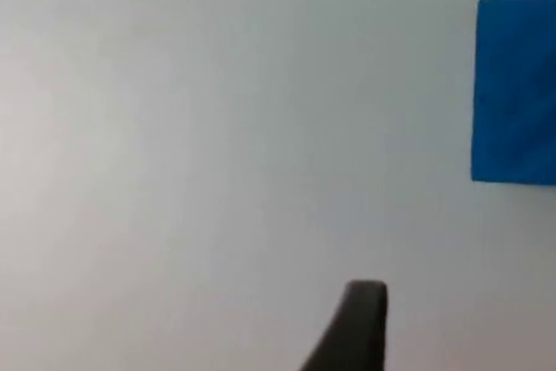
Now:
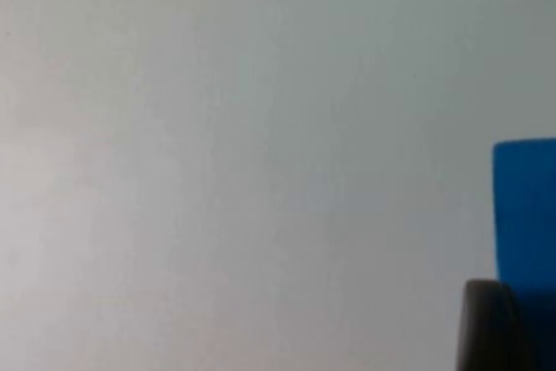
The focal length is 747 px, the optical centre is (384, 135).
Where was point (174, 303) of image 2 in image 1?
[273, 157]
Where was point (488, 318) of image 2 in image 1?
on the gripper
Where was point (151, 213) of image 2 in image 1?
[249, 92]
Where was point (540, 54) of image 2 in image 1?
out of view
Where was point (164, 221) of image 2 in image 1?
[259, 97]
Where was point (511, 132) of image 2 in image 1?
hidden
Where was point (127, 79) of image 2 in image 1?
out of view
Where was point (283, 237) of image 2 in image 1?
[351, 103]
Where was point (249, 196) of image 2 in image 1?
[322, 74]
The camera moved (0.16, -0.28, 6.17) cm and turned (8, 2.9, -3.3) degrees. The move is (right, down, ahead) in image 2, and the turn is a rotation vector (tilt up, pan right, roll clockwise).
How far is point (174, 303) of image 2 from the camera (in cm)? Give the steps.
Match in image 1: (273, 157)
Lens distortion: small
With the camera's turn undone = (273, 157) rotated by (-8, -2.9, 3.3) degrees = (228, 255)
Shift in x = 228 - 174 = 54 px
Pixels from centre = 228 - 384 = -156 px
Depth = (focal length × move right - pixels from centre × move ahead) / shift = (747 × 0.16 - (-156) × 6.17) / 54 = (119.52 - (-962.52)) / 54 = 1082.04 / 54 = 20.0 cm
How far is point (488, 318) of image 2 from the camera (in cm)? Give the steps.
Match in image 1: it moves with the camera, so can't triangulate
Depth ≈ 10.3 cm
